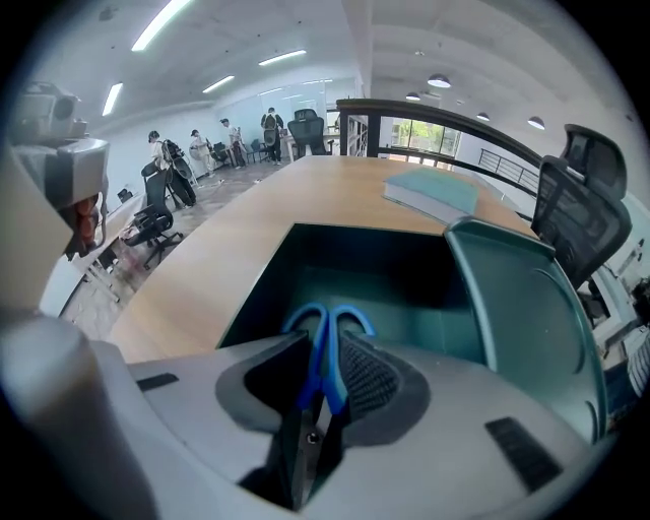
Depth estimate for the spot at pixel (x=418, y=192), please. Use centimetres. Round it. Return JSON. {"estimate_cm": 23}
Which one's further back, the blue-handled scissors at (x=303, y=312) or the spot at pixel (x=324, y=280)? Return JSON. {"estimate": "spot at pixel (x=324, y=280)"}
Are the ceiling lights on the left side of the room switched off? No, they are glowing brightly.
What is the true 3D distance from the blue-handled scissors at (x=303, y=312) to the spot at pixel (x=324, y=280) (centimetres)? Round it. Return JSON. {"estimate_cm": 4}
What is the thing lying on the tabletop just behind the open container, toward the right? It looks like a thick book with a pale teal cover.
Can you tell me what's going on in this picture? A gripper holds a pair of blue-handled scissors near an open dark green box on a wooden table, in a bright office with chairs and several people in the background.
Relative to the camera, is the spot at pixel (x=455, y=204) farther off than the open dark green box at (x=406, y=280)? Return JSON. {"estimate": true}
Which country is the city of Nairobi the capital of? Nairobi is the capital of Kenya.
